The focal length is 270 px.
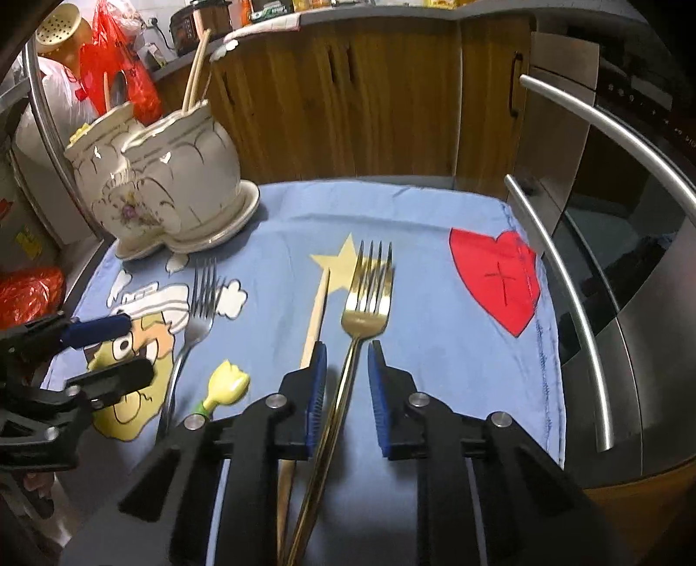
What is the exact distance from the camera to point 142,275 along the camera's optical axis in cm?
21.2

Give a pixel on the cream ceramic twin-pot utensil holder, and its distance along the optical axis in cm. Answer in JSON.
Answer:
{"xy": [174, 174], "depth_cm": 14.6}

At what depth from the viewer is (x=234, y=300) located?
0.581 feet

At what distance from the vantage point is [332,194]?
233mm

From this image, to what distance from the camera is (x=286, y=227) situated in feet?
0.688

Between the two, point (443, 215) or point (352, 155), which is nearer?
point (443, 215)

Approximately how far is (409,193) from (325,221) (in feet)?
0.267

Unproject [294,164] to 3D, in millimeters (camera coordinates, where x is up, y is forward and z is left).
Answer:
(509, 1033, 212)

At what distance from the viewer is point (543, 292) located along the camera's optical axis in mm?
146

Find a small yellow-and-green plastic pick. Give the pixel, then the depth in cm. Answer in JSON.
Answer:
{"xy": [224, 385], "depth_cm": 13.2}

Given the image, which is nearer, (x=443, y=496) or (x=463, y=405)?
(x=443, y=496)

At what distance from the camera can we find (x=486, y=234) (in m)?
0.180

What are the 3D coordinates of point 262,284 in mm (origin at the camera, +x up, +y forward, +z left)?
(0, 182, 57)

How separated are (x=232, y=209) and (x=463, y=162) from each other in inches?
36.08

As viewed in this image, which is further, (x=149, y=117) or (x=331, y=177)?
(x=331, y=177)

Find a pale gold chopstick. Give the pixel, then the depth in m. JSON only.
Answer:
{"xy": [316, 318], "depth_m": 0.158}

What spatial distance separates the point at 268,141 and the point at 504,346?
1099 mm

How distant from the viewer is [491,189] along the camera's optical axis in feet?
2.000

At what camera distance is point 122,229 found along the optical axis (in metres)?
0.183

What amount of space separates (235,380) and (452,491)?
0.125 meters

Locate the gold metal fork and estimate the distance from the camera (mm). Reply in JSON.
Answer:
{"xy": [368, 301], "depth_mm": 160}

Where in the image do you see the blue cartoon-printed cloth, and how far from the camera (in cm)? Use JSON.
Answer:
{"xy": [435, 314], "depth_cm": 14.9}
